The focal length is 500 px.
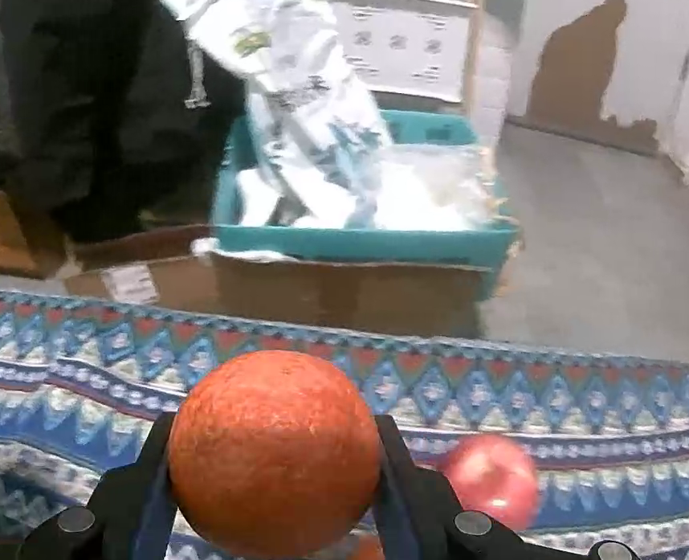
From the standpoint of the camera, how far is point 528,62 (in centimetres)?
144.6

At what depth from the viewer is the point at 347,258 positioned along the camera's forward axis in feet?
1.828

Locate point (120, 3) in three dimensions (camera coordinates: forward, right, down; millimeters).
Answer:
(493, -259, -344)

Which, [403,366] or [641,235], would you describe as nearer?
[403,366]

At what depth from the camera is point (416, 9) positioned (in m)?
0.644

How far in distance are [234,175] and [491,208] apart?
322mm

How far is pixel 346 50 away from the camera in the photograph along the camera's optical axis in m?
0.697

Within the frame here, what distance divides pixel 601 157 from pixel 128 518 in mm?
1783

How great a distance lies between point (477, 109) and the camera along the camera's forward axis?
110.2cm

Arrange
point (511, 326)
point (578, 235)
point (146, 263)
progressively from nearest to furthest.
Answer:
point (146, 263)
point (511, 326)
point (578, 235)

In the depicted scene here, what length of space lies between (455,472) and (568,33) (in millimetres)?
1556

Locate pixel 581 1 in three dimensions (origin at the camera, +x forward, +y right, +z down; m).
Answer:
(1.267, 0.784, -0.879)

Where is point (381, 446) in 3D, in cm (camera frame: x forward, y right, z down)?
(9.8, 0.8, 3.4)

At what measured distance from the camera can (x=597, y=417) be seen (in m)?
0.361

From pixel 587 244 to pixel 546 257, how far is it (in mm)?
159

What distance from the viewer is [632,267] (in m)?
1.126

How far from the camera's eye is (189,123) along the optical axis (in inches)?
24.09

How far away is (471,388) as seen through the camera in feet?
1.222

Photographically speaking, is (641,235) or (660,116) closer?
(641,235)

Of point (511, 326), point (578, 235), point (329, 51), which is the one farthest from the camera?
point (578, 235)

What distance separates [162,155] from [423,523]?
2.223 feet

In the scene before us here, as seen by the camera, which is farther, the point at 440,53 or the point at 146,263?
the point at 146,263

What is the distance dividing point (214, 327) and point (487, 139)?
978 millimetres
